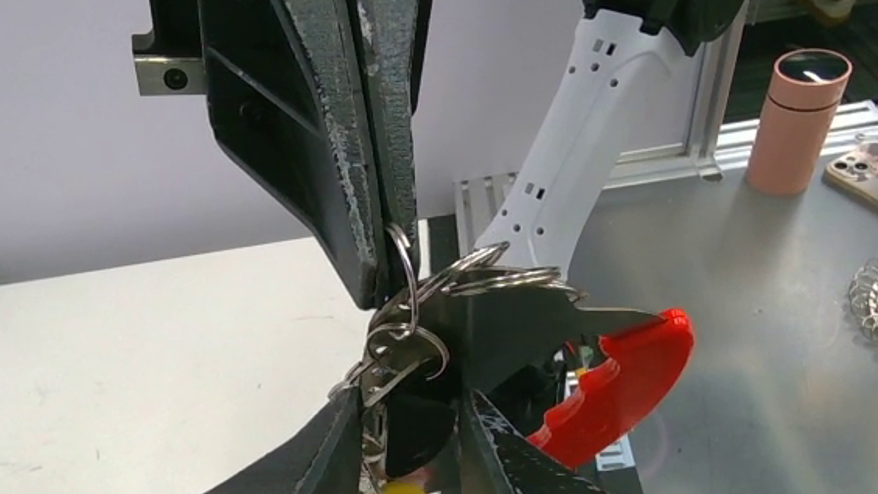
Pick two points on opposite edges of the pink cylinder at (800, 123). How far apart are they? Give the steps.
True size ~ 6.6 cm
Edges: (762, 109), (827, 133)
Size in the image = sqrt((827 - 762)**2 + (133 - 109)**2) = 69 px
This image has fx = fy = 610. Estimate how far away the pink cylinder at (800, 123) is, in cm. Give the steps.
Distance from the camera = focal length * true size / size in the image = 610 * 6.6 / 69 = 58.3 cm
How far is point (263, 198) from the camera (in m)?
0.77
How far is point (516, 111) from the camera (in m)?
0.70
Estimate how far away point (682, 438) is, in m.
0.51
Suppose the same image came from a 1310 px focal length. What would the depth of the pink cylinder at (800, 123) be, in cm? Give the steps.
Distance from the camera = focal length * true size / size in the image = 1310 * 6.6 / 69 = 125.3 cm
